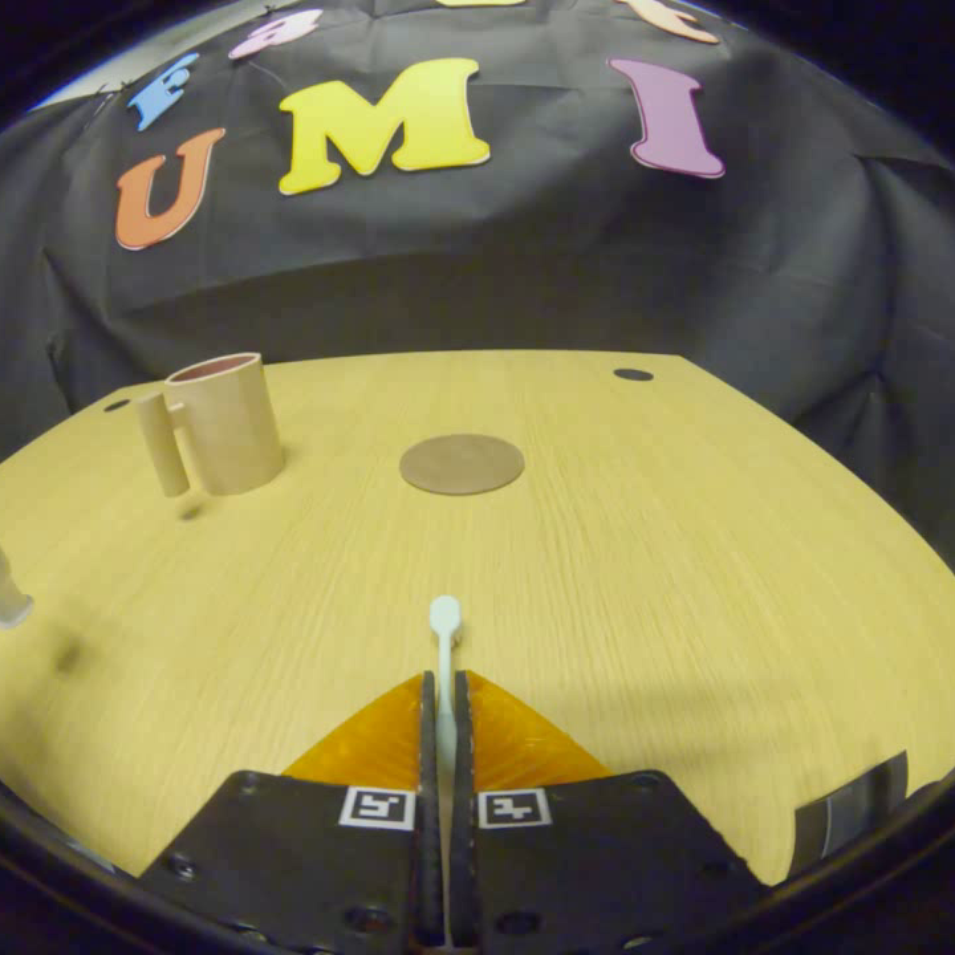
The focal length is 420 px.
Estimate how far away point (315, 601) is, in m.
0.20
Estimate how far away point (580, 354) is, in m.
0.61
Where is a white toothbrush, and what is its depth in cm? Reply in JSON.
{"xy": [445, 638], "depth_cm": 16.1}
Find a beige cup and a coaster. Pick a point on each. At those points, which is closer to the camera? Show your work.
Beige cup: at (223, 422), depth ≈ 25.9 cm
Coaster: at (462, 464), depth ≈ 31.0 cm
Compare the depths: 25.9 < 31.0
Closer to the camera: beige cup
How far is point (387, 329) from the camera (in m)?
0.64
